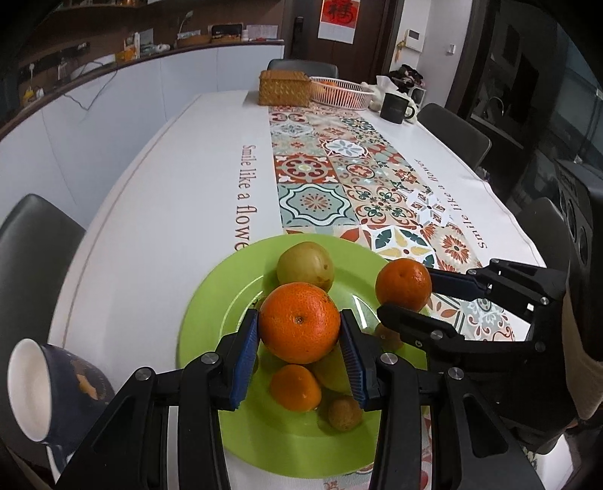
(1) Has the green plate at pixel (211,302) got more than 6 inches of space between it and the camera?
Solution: Yes.
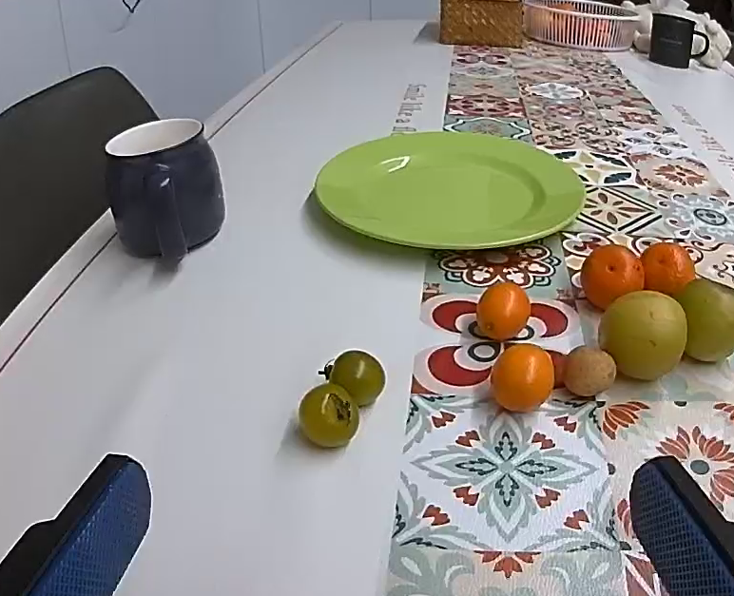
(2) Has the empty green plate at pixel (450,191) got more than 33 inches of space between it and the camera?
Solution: No.
